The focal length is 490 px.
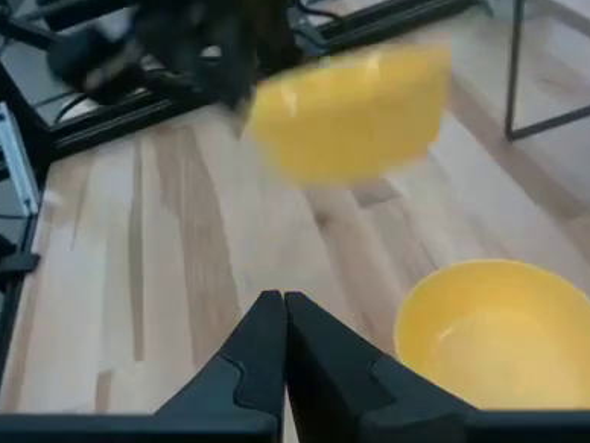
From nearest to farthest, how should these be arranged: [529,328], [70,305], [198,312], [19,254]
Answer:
[529,328] < [198,312] < [70,305] < [19,254]

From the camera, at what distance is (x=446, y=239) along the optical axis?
1.413 ft

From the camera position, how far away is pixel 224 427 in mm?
35

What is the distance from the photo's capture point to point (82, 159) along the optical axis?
66.5cm

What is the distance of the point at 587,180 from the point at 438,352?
0.209 m

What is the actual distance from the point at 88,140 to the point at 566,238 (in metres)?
0.584

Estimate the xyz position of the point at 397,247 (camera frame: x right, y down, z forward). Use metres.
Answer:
(0.086, 0.022, 0.437)

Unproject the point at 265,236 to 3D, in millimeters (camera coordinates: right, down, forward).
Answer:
(-30, 15, 480)

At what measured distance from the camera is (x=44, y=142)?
2.191 ft

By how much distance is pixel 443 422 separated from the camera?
42 millimetres

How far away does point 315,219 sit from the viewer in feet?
1.576

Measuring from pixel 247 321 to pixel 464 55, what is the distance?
1.989 feet

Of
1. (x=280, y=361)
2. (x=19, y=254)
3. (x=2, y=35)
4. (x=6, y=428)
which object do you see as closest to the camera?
(x=6, y=428)

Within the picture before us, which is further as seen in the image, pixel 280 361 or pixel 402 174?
pixel 402 174

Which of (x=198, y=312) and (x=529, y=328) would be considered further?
(x=198, y=312)

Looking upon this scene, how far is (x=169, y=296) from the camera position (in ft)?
1.486

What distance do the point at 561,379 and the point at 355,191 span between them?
0.237 m

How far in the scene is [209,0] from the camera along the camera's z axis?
278 mm

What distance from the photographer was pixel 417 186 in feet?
1.580

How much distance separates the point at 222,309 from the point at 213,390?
0.374 meters

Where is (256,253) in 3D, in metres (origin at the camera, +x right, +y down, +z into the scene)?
(-0.038, 0.030, 0.467)

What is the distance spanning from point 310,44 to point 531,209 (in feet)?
1.233

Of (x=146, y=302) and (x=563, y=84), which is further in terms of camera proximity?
(x=563, y=84)
